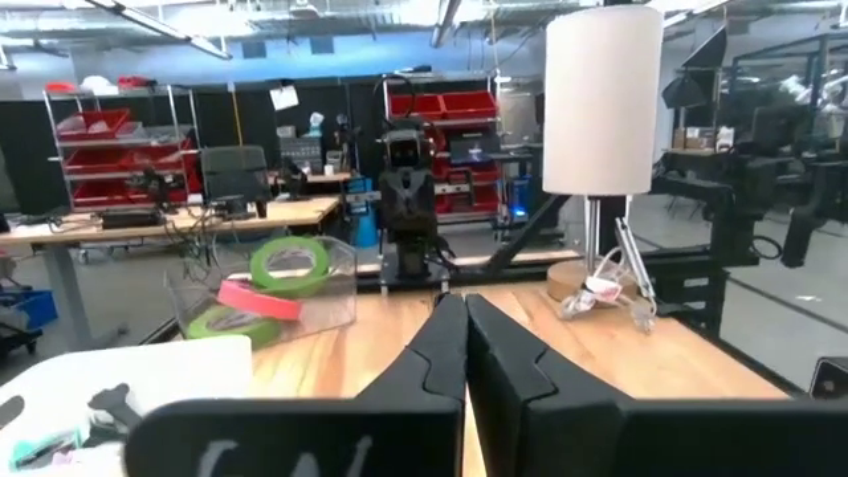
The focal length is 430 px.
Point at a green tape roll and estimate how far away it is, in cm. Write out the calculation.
Location: (263, 329)
Endpoints: (194, 320), (279, 333)
Apparent size = sqrt((279 - 194)^2 + (333 - 320)^2) = 86 px
Physical size ≈ 11.6 cm
Depth = focal length * physical size / apparent size = 430 * 11.6 / 86 = 58.0 cm
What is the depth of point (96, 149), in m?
4.17
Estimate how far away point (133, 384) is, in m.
0.42
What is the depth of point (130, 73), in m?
4.66
